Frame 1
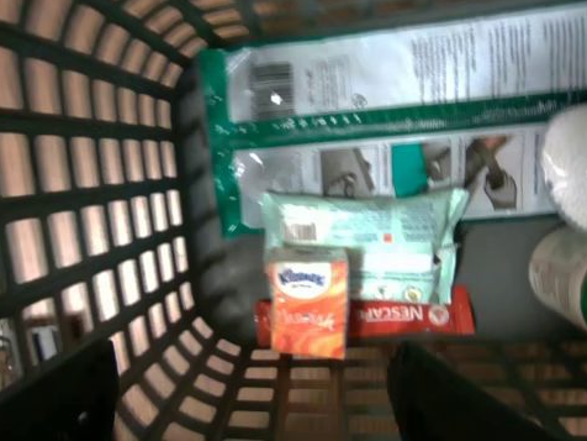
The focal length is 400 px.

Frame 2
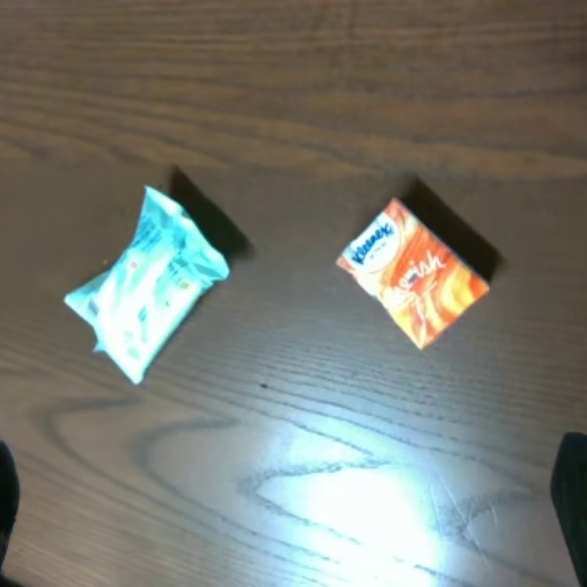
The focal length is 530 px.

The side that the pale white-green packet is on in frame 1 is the right.
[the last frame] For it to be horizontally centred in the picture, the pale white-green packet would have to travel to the right.
